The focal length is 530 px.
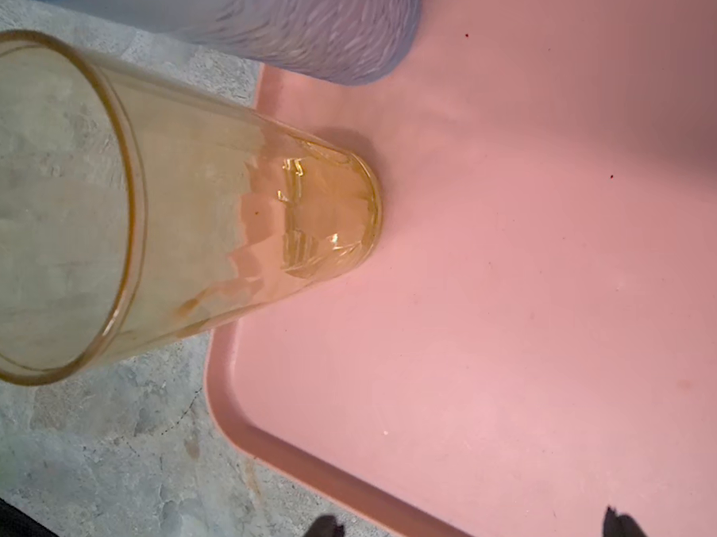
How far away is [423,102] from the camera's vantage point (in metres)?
0.242

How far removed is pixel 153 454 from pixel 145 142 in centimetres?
25.8

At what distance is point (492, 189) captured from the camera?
22.9cm

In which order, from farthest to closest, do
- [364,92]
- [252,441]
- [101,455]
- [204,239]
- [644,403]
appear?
[101,455]
[252,441]
[364,92]
[644,403]
[204,239]

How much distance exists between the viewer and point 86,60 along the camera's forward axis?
139 mm

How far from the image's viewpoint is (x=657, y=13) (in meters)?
0.188

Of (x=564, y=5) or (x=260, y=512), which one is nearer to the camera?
(x=564, y=5)

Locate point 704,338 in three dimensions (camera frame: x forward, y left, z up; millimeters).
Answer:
(190, -137, -26)

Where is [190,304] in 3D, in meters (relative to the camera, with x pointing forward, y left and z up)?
(0.160, 0.043, -0.009)

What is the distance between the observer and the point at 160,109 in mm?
148

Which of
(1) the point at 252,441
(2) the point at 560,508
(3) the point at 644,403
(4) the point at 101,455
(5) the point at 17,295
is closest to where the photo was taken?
(5) the point at 17,295

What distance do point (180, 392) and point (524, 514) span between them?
20.3 centimetres

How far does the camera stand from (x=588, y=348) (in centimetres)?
21.4

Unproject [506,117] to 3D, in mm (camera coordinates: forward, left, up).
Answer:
(223, -66, 62)

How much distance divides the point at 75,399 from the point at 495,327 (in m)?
0.279

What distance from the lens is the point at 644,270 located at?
199 mm

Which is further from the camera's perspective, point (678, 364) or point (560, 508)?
point (560, 508)

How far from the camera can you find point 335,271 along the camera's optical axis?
0.790ft

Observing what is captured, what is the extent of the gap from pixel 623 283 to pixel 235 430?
21.1 centimetres

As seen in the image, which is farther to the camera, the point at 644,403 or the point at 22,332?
the point at 644,403

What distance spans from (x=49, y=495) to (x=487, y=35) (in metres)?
0.383

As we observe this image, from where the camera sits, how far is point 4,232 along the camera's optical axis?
180 millimetres

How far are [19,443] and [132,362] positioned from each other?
119 millimetres
